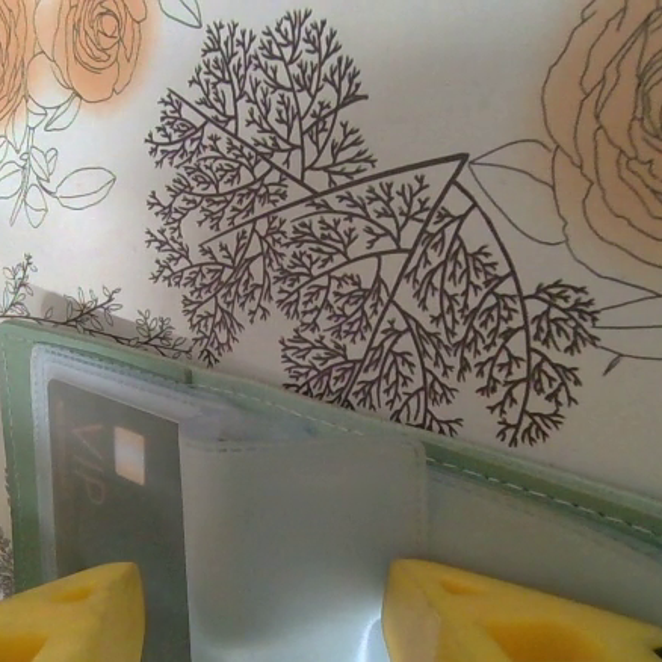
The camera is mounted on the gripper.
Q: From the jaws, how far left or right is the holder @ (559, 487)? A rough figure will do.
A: right: 0.04 m
